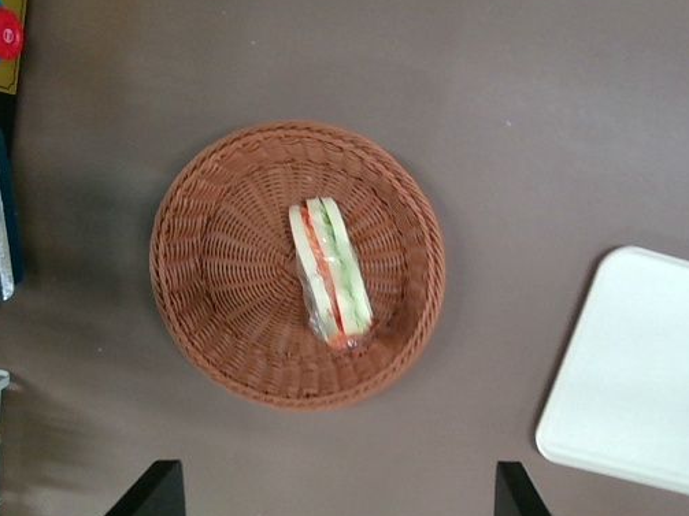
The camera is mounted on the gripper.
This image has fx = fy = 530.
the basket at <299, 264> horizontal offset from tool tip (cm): left by 6.6
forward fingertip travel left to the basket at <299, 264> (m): 0.354
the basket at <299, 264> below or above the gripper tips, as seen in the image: above
